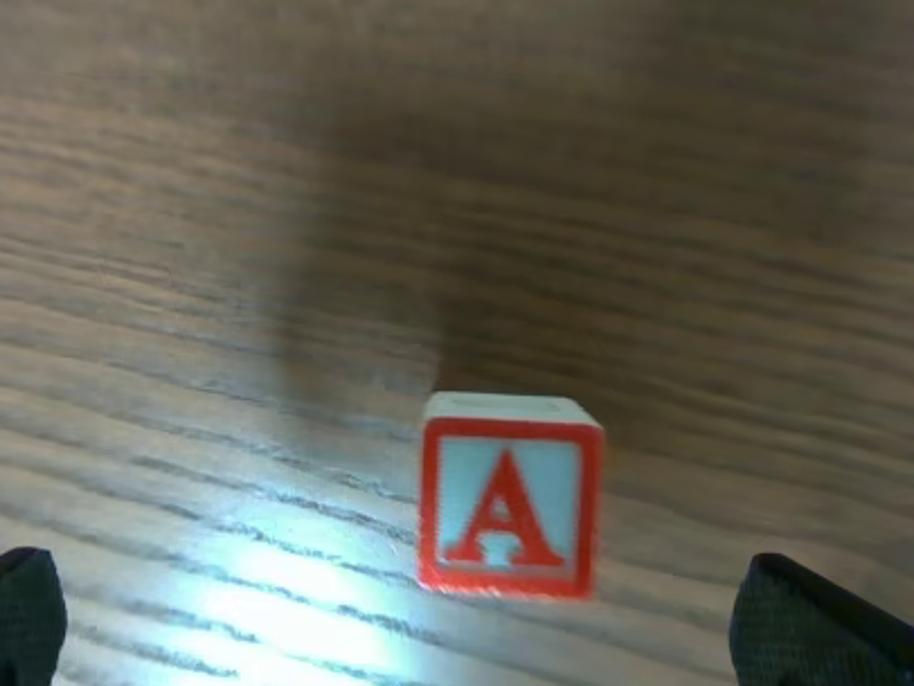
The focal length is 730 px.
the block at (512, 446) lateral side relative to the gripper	Right
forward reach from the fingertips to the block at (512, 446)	28 millimeters
